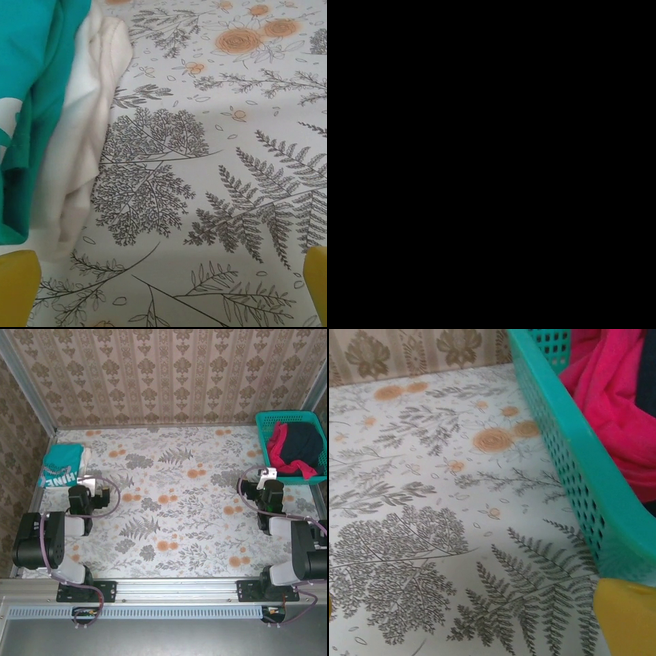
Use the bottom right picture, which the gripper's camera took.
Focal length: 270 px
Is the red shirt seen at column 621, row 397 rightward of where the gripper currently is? yes
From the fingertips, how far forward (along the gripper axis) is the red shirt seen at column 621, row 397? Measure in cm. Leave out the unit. 11.0
